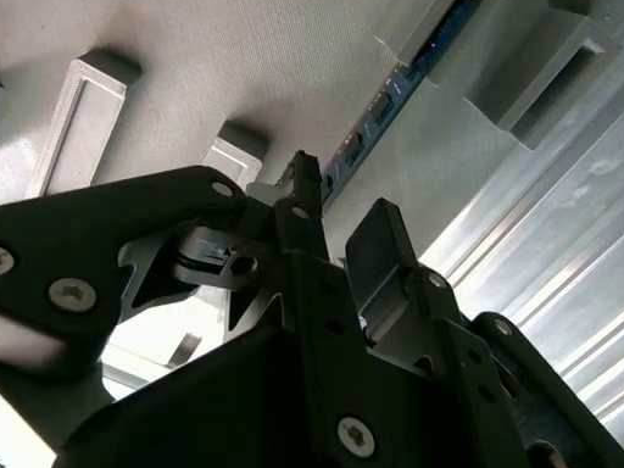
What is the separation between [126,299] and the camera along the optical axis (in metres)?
0.094

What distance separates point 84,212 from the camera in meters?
0.086

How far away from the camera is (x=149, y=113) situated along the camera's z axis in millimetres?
161

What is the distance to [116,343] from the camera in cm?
22.6

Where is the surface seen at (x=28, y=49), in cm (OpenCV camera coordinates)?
(-9.1, -5.9, 15.1)

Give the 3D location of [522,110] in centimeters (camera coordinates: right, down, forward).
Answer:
(6.0, -3.5, 13.8)

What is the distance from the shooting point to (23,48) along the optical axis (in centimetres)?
15.1

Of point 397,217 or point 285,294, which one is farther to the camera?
point 397,217

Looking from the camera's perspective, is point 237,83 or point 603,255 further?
point 603,255

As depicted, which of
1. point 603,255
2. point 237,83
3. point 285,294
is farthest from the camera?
point 603,255

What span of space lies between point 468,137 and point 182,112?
0.098m

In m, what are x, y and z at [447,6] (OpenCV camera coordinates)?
(0.035, -0.059, 0.125)

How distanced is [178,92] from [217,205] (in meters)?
0.068

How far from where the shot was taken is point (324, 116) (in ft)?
0.531

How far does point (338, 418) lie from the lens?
2.64 inches

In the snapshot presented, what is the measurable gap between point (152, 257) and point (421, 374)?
5.9 centimetres

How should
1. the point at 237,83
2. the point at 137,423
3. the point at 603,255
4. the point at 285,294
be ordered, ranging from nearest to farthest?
the point at 137,423
the point at 285,294
the point at 237,83
the point at 603,255

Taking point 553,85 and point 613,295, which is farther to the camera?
point 613,295

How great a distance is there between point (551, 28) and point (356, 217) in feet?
0.283

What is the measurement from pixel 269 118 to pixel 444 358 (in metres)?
0.101

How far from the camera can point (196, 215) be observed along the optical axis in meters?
0.103

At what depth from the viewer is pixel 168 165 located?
171 millimetres

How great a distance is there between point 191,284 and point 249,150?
62mm
